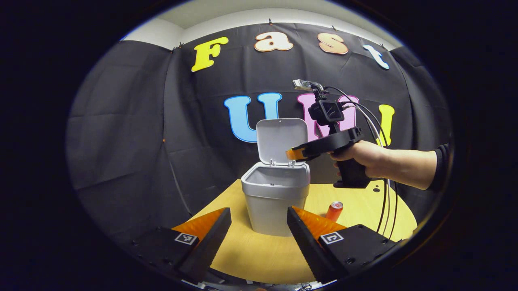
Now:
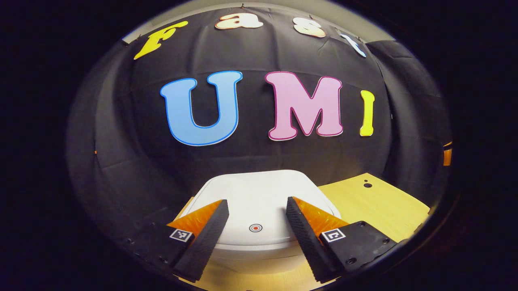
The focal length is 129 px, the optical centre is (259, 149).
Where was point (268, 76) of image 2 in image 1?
[300, 97]
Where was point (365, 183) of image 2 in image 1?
[374, 188]
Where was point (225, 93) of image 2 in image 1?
[270, 109]
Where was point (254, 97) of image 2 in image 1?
[289, 112]
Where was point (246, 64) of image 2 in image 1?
[283, 86]
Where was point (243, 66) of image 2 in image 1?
[281, 88]
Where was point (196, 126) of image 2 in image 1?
[251, 130]
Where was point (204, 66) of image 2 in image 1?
[254, 87]
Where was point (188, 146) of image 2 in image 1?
[244, 142]
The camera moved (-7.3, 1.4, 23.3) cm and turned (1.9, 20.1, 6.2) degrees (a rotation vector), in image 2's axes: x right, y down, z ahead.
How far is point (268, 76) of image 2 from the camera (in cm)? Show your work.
Same point in image 1: (300, 97)
Lens distortion: too large to triangulate
Depth by eye ≈ 40.9 cm
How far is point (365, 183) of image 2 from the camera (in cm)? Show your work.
Same point in image 1: (374, 188)
Lens distortion: too large to triangulate
Depth by eye ≈ 56.9 cm
